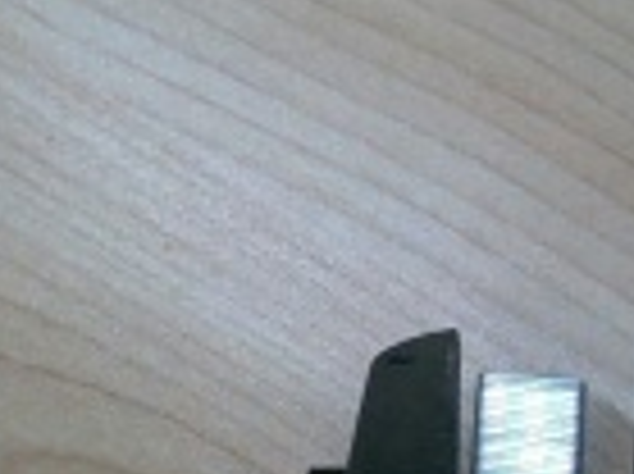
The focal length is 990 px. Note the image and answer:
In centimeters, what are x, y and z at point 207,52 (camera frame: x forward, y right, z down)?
(14.2, -1.4, -2.5)

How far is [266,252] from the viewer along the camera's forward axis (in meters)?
0.130

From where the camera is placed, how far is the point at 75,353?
0.129 metres

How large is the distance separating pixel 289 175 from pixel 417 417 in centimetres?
5.7

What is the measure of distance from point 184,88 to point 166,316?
0.032m

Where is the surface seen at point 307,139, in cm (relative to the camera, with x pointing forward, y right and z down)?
(13.5, -0.1, -1.3)

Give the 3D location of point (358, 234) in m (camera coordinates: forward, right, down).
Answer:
(0.129, 0.006, 0.000)

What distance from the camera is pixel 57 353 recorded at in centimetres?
12.9

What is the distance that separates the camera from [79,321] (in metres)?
0.130

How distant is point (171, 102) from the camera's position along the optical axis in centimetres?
14.0

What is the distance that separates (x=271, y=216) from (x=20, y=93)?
40mm

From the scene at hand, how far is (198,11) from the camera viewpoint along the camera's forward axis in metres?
0.145

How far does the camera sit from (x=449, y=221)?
0.127m

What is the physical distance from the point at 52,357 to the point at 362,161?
0.152ft

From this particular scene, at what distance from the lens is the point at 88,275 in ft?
0.435

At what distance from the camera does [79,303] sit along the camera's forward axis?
0.131m

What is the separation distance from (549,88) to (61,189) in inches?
2.59
